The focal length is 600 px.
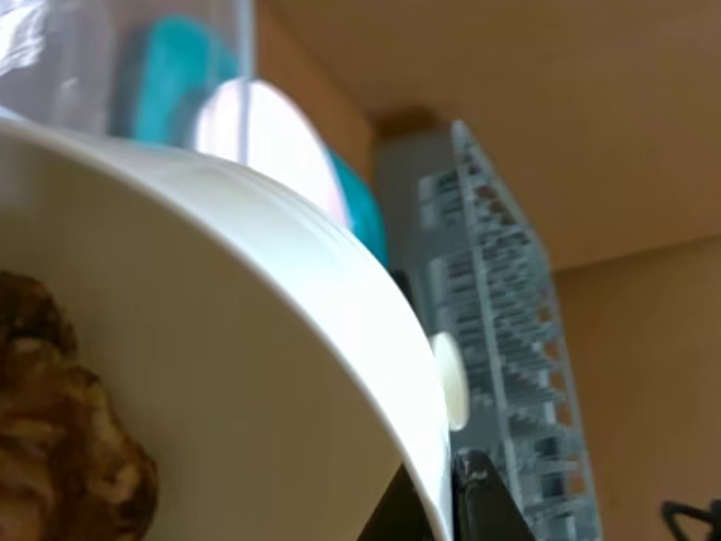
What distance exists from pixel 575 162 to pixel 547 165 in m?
0.039

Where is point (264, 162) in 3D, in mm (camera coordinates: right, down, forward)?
(-70, -81, 462)

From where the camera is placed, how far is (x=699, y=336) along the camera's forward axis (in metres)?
1.101

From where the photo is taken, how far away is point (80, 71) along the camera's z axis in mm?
327

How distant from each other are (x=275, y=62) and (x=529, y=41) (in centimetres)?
25.8

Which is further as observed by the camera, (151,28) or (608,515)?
(608,515)

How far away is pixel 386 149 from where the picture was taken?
2.246ft

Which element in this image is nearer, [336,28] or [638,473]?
[336,28]

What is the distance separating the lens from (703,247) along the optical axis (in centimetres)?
114.8

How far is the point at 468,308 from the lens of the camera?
59.0 cm

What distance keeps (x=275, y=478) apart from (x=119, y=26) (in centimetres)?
31.4

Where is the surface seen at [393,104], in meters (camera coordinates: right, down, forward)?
(0.039, -0.188, 0.684)

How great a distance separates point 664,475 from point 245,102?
3.351ft

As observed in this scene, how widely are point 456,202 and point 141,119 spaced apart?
35.5 centimetres

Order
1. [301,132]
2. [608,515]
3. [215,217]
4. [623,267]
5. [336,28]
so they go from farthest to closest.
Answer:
[623,267] > [608,515] > [336,28] > [301,132] > [215,217]

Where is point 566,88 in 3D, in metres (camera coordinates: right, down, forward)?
(0.236, -0.210, 0.664)

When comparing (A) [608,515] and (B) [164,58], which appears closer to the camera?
(B) [164,58]

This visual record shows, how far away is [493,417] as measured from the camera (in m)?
0.546

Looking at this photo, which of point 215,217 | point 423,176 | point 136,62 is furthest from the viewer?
point 423,176

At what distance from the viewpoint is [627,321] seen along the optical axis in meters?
1.166

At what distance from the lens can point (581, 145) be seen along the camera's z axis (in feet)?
2.547

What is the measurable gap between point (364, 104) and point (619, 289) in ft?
2.535

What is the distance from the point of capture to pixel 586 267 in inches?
48.55
